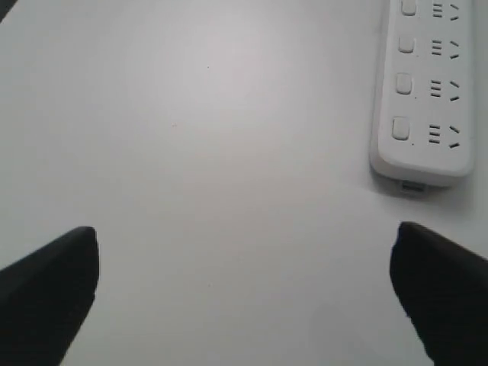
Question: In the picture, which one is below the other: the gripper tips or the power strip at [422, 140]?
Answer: The gripper tips.

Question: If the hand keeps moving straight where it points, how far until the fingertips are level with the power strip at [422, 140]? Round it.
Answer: Roughly 17 cm.

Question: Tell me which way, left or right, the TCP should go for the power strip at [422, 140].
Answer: Right.

